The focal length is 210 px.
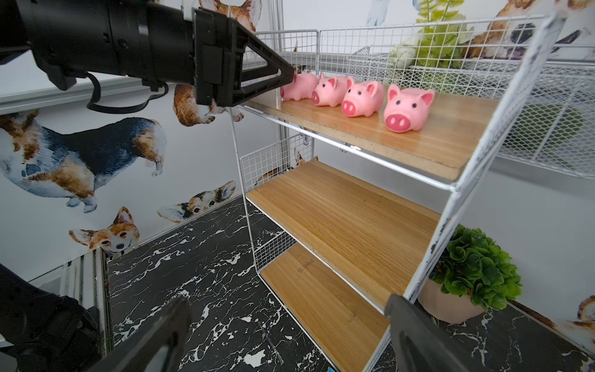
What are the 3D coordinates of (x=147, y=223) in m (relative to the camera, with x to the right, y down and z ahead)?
(-0.483, 0.113, 0.712)

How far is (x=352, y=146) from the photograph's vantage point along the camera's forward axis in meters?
0.179

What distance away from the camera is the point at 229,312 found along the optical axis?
0.478 metres

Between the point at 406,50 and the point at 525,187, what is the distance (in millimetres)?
335

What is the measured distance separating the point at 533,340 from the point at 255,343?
0.543 meters

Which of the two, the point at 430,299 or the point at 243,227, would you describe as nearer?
the point at 430,299

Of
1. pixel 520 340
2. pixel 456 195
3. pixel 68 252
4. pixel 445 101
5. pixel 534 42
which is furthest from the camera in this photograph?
pixel 68 252

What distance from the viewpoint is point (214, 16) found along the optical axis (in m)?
0.157

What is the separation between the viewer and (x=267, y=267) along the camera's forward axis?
548 mm

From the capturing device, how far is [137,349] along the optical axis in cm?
6.3

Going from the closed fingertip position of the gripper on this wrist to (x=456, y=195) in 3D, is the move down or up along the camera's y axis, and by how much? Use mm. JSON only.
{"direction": "up", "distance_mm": 47}

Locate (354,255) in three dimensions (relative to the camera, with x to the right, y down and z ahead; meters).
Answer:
(0.087, 0.083, 0.275)

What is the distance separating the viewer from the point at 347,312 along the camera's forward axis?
45.0cm

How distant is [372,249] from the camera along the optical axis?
28.1 centimetres

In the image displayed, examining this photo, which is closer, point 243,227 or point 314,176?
point 314,176

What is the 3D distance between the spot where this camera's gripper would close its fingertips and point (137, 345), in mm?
57

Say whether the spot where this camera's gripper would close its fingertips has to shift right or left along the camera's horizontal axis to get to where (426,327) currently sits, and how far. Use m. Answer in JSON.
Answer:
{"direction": "right", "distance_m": 0.049}

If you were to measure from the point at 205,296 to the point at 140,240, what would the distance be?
38.1cm

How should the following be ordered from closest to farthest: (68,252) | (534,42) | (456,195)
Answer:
(534,42) → (456,195) → (68,252)

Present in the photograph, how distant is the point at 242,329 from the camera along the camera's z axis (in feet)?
1.471

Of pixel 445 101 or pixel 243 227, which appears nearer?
pixel 445 101

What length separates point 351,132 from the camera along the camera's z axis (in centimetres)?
17.8

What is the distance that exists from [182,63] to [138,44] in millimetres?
30

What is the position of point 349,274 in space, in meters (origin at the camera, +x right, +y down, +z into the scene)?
(0.074, 0.098, 0.255)

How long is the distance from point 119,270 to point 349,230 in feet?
2.131

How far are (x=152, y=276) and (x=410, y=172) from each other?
2.165 ft

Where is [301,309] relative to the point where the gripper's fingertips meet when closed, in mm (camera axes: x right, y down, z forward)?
(26, 199, 365)
